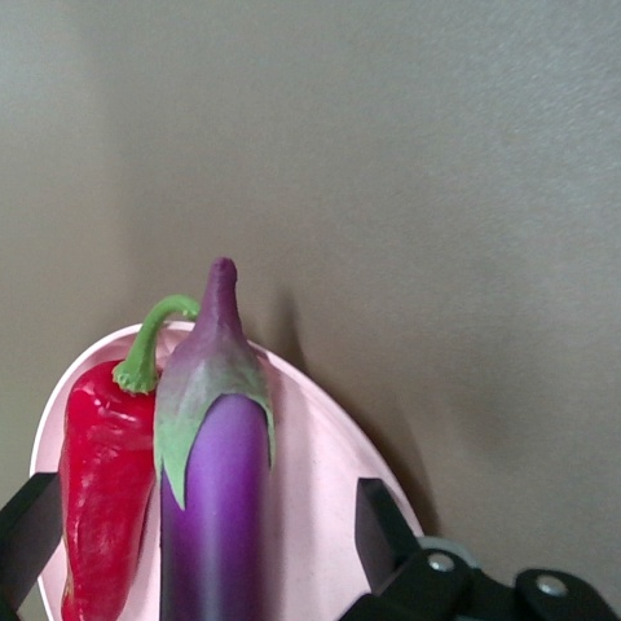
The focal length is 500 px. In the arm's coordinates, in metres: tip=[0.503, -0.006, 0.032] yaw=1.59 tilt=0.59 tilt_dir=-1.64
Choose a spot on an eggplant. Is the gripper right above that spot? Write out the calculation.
Eggplant: pixel (211, 505)
Where the gripper would land: (209, 505)
Error right in the picture ≈ 0.013 m
Error up in the picture ≈ 0.009 m
Picture right, in the arm's axes = (cos(yaw), sin(yaw)) = (cos(1.59), sin(1.59)) = (-0.019, 1.000)
Picture up, in the arm's axes = (-sin(yaw), cos(yaw)) = (-1.000, -0.019)
Move = error right · picture right + error up · picture up = 0.013 · (-0.019, 1.000) + 0.009 · (-1.000, -0.019) = (-0.009, 0.013) m
New position = tip + move = (0.503, -0.006) + (-0.009, 0.013) = (0.494, 0.007) m
Distance to move = √((-0.009)² + 0.013²) = 0.016 m
Lined up (within 0.02 m)? 0.016 < 0.02, so yes
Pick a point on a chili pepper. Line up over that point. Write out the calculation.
Chili pepper: pixel (105, 480)
Where the gripper would land: (209, 505)
Error right in the picture ≈ -0.057 m
Error up in the picture ≈ -0.005 m (measured in the arm's xy plane; from this camera angle, the point appears above the landing spot)
Picture right, in the arm's axes = (cos(yaw), sin(yaw)) = (cos(1.59), sin(1.59)) = (-0.019, 1.000)
Picture up, in the arm's axes = (-sin(yaw), cos(yaw)) = (-1.000, -0.019)
Move = error right · picture right + error up · picture up = -0.057 · (-0.019, 1.000) + (-0.005) · (-1.000, -0.019) = (0.006, -0.057) m
New position = tip + move = (0.503, -0.006) + (0.006, -0.057) = (0.509, -0.063) m
Distance to move = √(0.006² + (-0.057)²) = 0.057 m
Lined up before the move (within 0.02 m)? 0.057 ≥ 0.02, so no
